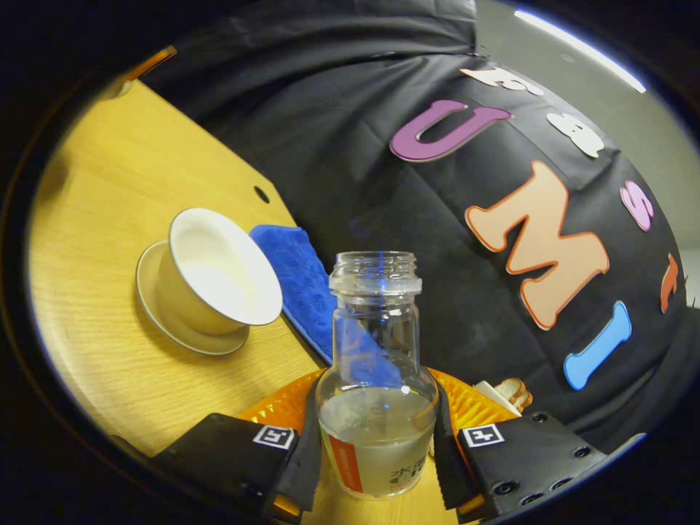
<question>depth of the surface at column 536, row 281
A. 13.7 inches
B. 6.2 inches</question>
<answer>A</answer>
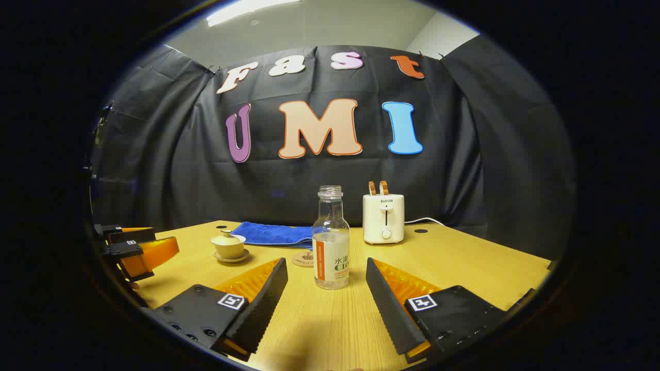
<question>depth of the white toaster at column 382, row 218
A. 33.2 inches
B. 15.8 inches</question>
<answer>B</answer>
